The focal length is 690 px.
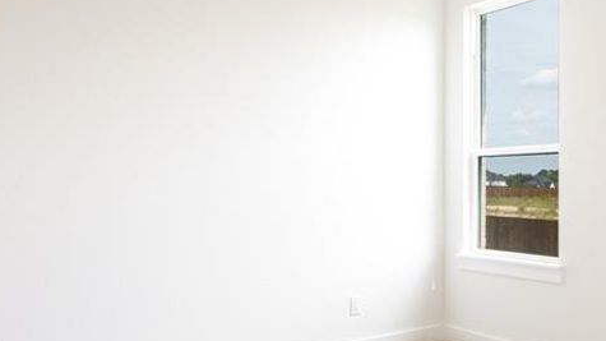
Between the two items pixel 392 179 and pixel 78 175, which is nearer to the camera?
pixel 78 175

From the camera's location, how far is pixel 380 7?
183 inches

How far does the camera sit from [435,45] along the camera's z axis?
488 cm

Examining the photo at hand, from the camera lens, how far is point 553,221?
4085 mm

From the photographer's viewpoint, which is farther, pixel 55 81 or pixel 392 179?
pixel 392 179

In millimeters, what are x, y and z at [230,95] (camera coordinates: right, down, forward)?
(-387, -429, 4119)

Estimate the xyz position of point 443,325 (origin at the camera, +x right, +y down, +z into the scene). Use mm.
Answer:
(1013, 1116, 4857)

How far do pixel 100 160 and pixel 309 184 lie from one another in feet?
3.98

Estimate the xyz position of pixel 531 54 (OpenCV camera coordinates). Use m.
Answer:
(1.48, -0.76, 4.30)

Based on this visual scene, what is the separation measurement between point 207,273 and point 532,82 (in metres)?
2.32

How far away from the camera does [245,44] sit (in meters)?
4.16

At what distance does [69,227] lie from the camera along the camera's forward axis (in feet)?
12.1

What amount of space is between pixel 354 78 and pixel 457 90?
0.79 meters

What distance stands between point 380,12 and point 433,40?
18.6 inches

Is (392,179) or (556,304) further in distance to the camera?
(392,179)

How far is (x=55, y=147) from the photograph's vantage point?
3670mm

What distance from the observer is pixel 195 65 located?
4019 mm

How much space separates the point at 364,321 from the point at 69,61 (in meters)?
2.31

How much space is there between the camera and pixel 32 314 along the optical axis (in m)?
3.61

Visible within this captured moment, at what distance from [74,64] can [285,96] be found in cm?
116

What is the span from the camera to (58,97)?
3679 millimetres
